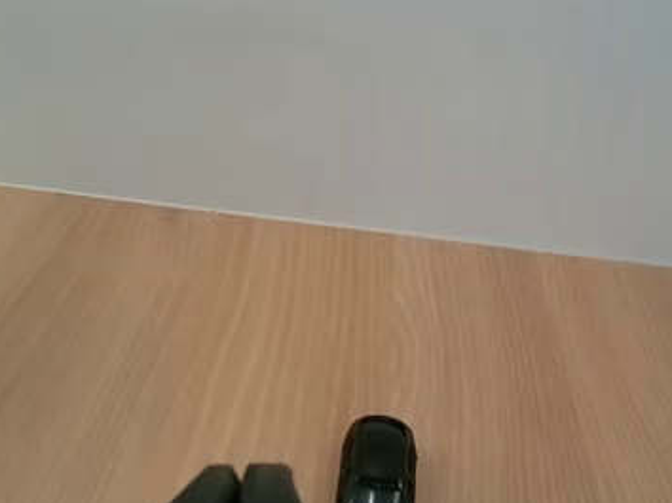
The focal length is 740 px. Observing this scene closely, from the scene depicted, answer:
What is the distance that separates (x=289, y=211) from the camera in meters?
0.44

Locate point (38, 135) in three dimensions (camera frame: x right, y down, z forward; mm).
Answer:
(-170, -66, 422)

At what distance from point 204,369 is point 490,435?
12.8 cm

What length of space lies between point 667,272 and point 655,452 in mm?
157

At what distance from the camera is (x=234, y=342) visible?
343mm

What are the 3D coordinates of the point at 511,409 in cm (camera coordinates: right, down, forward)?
(7.7, 7.0, 32.2)

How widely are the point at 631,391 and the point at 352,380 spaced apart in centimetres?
13.1

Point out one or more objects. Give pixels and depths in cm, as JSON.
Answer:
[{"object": "small black toy car", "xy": [376, 500], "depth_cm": 24.1}]

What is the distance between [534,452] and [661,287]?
171 mm

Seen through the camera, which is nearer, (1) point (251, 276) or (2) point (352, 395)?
(2) point (352, 395)

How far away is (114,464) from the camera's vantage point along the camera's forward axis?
0.900 feet

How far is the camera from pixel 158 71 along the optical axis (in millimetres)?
394

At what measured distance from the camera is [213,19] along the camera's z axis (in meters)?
0.38

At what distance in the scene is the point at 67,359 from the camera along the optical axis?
0.32 metres

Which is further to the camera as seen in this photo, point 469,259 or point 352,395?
point 469,259

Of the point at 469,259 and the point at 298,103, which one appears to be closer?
the point at 298,103

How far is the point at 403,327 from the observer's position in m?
0.36

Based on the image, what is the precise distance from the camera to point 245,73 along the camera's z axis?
1.281 feet
